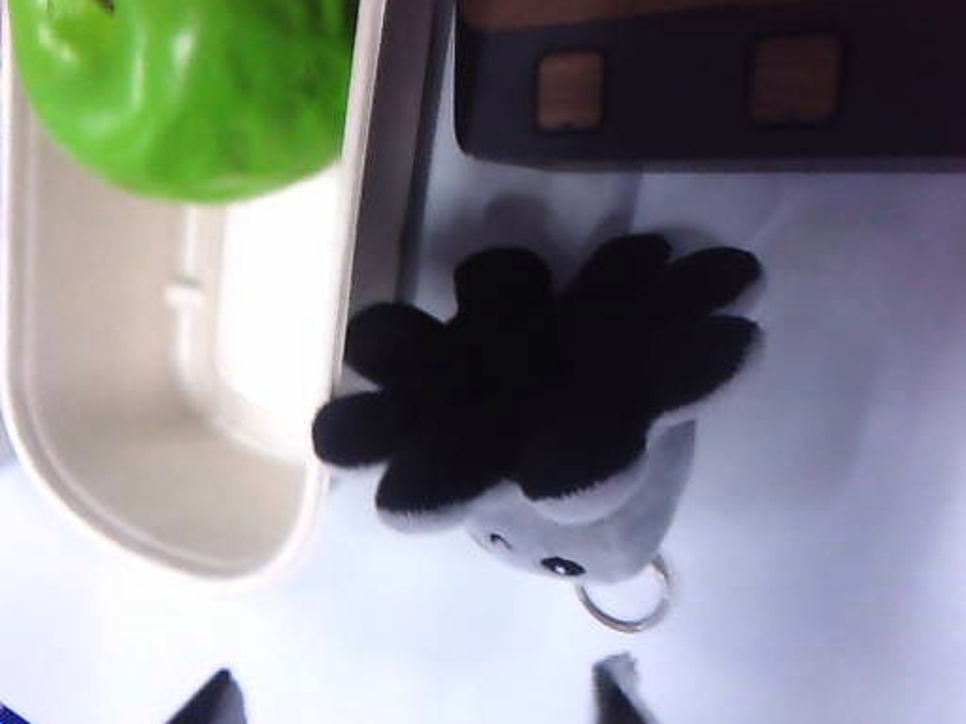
Turning the picture 90 degrees clockwise into portrait, which half would hold the glossy green apple, the top or bottom?
(A) top
(B) bottom
(A)
Looking at this photo directly, which side of the picture is the glossy green apple on, right or left?
(A) left
(B) right
(A)
